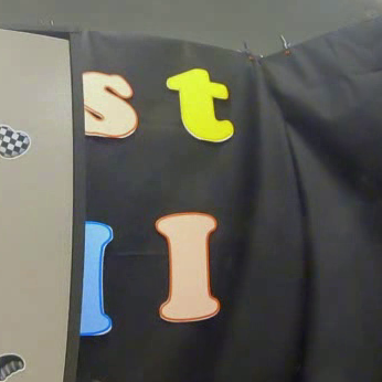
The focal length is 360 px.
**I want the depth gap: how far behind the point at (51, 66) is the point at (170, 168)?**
0.533 metres

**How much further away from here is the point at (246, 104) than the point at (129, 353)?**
0.297 metres

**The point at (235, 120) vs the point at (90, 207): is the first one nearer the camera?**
no

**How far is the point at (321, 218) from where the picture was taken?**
0.976 metres

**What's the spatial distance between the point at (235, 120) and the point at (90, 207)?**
0.531 metres

